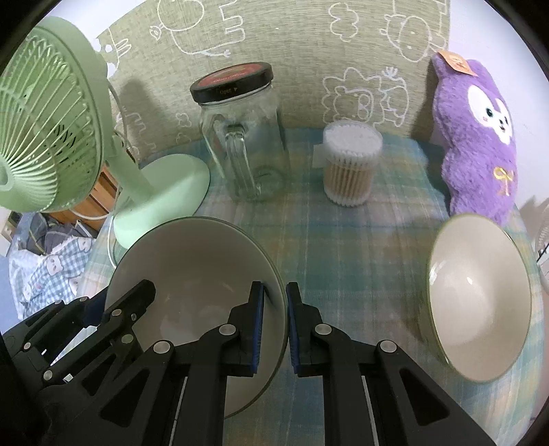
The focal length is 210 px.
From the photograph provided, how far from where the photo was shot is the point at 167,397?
0.157 ft

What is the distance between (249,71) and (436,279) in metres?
0.200

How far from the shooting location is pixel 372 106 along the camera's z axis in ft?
0.751

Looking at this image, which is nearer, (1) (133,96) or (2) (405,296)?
(2) (405,296)

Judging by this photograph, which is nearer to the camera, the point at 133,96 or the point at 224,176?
the point at 224,176

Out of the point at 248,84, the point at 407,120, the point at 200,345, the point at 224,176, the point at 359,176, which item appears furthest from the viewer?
the point at 407,120

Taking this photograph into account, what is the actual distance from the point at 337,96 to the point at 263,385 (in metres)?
0.311

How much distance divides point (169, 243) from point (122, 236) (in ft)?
0.540

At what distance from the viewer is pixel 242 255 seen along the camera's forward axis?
0.128 m

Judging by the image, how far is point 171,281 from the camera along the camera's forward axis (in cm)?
14.9

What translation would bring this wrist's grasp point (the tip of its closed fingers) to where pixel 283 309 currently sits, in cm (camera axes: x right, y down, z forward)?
(0.4, -0.2, -3.4)

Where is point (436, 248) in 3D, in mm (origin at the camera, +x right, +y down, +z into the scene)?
(106, 8, 107)

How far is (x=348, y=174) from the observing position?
0.181 meters

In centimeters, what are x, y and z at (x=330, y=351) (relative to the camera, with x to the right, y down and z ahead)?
(2.0, 4.0, 6.4)

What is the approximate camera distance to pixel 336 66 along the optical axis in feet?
0.631

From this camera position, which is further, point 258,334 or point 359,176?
point 359,176

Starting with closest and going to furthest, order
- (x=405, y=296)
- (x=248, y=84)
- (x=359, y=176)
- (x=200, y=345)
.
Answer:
(x=200, y=345) → (x=248, y=84) → (x=405, y=296) → (x=359, y=176)

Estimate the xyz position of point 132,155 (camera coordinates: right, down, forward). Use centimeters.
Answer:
(-29.7, -17.0, 35.2)

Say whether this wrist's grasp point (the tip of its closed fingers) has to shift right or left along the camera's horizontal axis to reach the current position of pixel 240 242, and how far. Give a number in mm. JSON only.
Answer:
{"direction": "left", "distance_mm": 21}

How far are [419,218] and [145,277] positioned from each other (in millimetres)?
269

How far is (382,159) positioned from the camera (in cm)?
24.5

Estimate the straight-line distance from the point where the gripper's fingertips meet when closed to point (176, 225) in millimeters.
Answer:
80

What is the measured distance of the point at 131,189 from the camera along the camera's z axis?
0.234 m

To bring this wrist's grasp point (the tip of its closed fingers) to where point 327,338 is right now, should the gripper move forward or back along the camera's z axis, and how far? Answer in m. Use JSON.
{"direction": "back", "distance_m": 0.059}

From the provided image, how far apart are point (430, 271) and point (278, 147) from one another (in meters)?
0.156

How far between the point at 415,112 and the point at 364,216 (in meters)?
0.192

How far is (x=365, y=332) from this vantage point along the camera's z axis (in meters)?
0.150
